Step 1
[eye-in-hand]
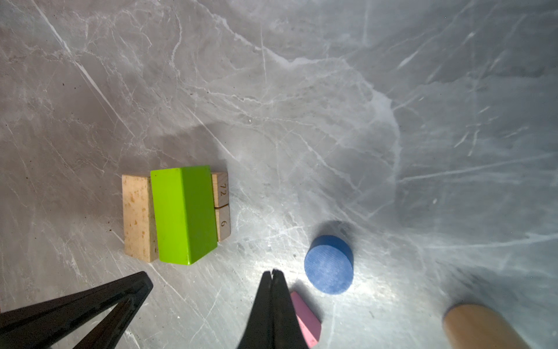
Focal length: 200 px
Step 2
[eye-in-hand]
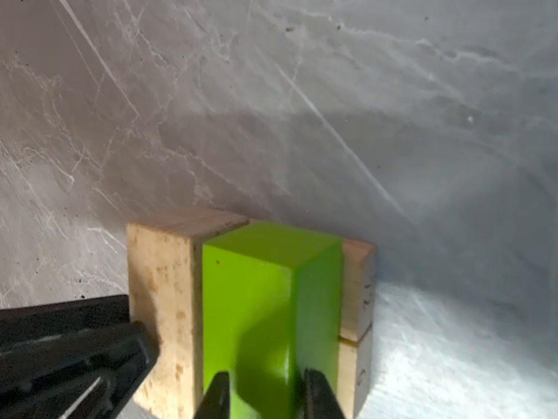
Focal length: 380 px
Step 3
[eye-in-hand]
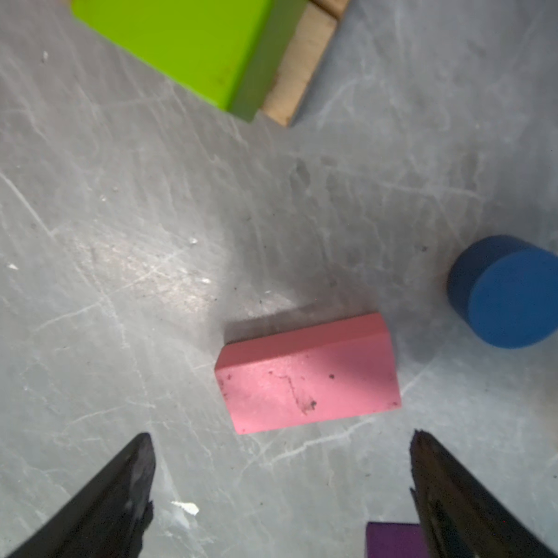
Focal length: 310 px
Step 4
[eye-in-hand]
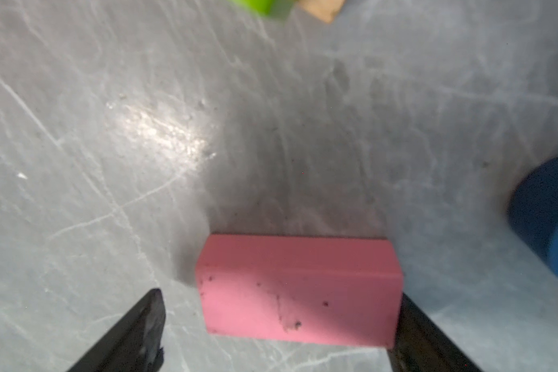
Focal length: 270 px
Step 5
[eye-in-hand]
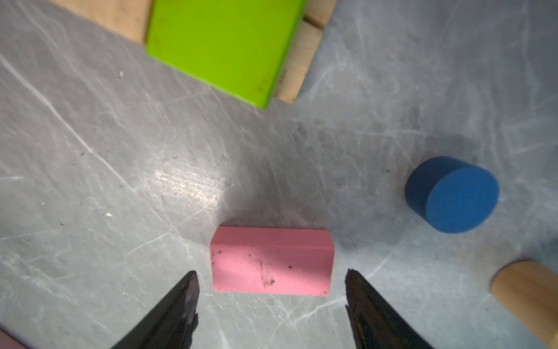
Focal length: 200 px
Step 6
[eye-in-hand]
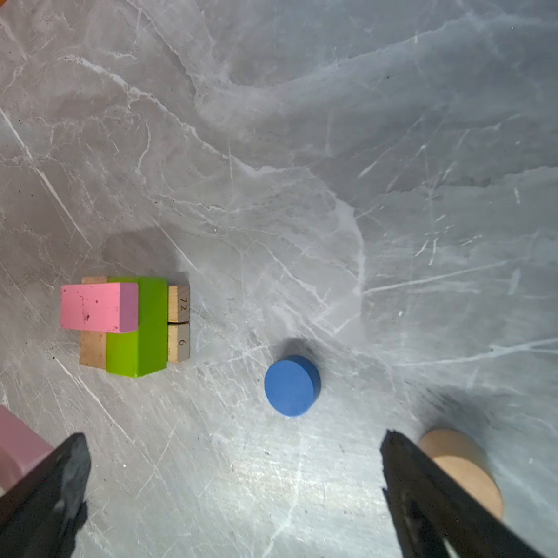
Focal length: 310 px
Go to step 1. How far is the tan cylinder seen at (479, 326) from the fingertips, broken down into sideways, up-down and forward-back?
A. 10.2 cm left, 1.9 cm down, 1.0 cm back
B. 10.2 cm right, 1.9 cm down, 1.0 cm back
B

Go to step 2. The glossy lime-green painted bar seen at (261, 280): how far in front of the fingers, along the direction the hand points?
0.9 cm

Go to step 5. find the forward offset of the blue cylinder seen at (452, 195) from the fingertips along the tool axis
0.7 cm

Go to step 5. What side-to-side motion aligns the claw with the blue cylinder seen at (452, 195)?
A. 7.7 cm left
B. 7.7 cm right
B

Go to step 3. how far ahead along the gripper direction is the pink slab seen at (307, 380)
1.8 cm

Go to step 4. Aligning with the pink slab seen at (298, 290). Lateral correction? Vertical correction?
0.8 cm right, 1.6 cm up

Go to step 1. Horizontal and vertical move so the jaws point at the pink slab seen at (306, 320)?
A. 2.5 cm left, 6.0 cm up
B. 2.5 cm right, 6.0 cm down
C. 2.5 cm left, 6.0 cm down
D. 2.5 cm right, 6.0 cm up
B

